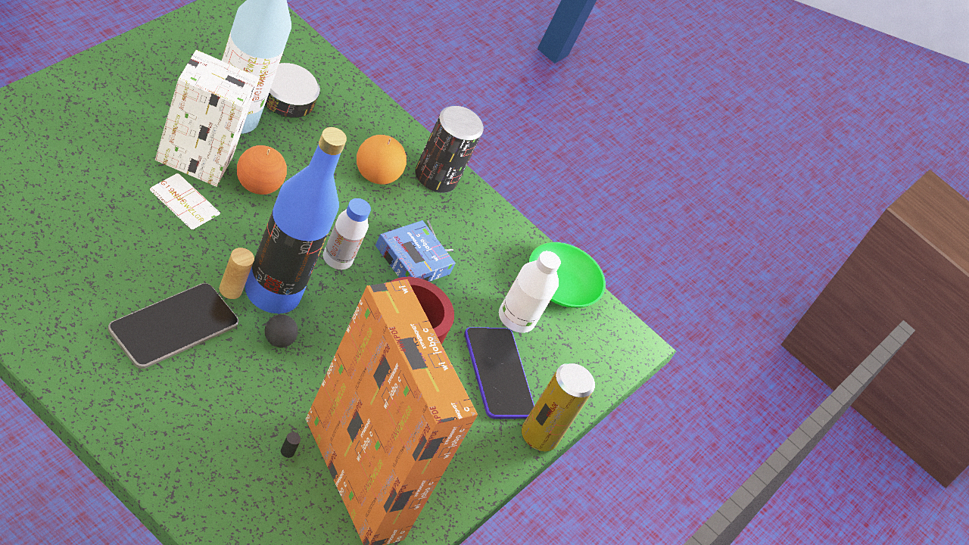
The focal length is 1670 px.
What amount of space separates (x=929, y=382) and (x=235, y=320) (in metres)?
1.990

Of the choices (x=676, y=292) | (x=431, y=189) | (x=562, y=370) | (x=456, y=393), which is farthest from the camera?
(x=676, y=292)

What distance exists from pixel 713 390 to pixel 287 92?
5.262 ft

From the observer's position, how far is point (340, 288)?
225.3cm

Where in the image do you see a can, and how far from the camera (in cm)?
(558, 406), 211.8 cm

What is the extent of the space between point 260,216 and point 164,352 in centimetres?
28.7

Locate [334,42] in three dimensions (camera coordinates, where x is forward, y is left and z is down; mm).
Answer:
(4006, 359, -552)

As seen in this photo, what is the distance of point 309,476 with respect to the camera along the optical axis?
2.043 m

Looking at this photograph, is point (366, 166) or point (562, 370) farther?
point (366, 166)

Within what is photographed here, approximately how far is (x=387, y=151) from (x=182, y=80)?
0.326m

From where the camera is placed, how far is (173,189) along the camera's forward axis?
2.262 m

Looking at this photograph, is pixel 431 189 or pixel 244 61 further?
pixel 431 189

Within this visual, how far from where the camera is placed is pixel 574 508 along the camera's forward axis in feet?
11.023

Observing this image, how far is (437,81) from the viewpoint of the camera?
13.270 ft

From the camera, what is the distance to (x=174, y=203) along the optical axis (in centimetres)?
224.7

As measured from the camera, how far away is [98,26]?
3.769 meters

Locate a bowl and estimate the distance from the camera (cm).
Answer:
(574, 275), 241.5 cm

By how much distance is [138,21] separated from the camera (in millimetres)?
3823

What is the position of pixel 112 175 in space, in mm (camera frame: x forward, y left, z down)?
(2243, 500, -131)
